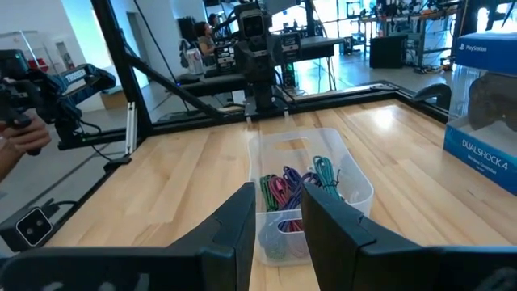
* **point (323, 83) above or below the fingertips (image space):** above
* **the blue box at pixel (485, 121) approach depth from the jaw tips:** 26.4 centimeters
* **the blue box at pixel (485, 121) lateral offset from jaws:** right 31.4 centimeters
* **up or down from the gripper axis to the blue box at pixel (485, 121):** down
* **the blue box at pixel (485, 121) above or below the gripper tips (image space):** above
